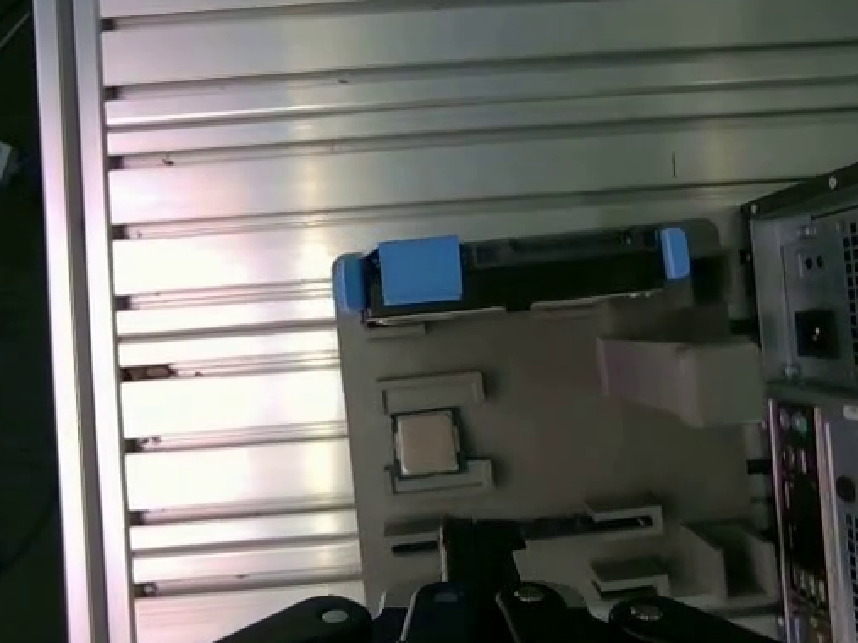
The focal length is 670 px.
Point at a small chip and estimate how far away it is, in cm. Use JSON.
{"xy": [425, 444], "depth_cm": 35.7}
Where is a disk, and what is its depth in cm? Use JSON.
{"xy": [515, 266], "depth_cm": 22.4}
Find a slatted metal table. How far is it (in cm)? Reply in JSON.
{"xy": [405, 82], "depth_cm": 38.2}
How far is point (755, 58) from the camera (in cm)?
38.7
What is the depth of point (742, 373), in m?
0.233
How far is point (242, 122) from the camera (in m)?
0.380
